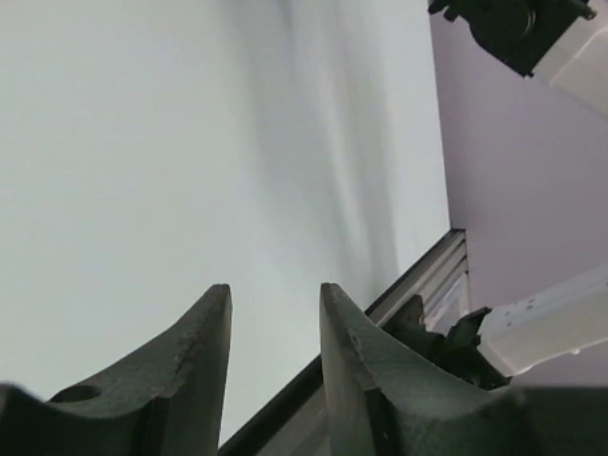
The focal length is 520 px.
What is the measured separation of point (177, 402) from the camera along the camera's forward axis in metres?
0.067

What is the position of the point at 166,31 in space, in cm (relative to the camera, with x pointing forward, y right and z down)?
(37.0, -9.9, -14.2)

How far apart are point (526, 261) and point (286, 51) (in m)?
0.581

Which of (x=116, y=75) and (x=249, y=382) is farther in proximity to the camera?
(x=249, y=382)

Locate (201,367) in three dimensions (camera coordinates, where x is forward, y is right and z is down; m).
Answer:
(0.086, -0.017, 0.023)

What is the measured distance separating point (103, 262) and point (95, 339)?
50mm

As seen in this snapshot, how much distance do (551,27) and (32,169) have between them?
0.350 m

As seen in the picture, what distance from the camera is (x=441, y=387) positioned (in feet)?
0.254

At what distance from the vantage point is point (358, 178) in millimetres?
605

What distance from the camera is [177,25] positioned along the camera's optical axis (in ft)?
1.240

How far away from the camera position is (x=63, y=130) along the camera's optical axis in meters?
0.307

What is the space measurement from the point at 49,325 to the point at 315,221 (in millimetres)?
291

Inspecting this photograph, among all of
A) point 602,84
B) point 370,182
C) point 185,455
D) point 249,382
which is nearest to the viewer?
point 185,455

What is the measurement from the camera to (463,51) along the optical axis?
79.6 cm

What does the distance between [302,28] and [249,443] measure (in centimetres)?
39.2

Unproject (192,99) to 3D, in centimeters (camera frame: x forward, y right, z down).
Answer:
(39.2, -8.5, -9.8)

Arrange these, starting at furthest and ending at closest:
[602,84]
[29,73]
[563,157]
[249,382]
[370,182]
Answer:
[563,157] → [370,182] → [249,382] → [602,84] → [29,73]

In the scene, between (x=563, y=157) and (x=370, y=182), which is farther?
(x=563, y=157)

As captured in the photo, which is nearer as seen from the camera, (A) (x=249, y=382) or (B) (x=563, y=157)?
(A) (x=249, y=382)

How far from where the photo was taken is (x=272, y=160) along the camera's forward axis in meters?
0.472

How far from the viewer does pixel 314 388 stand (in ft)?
1.788

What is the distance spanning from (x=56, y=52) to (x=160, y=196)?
0.375 feet

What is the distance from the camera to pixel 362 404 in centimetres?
6.9
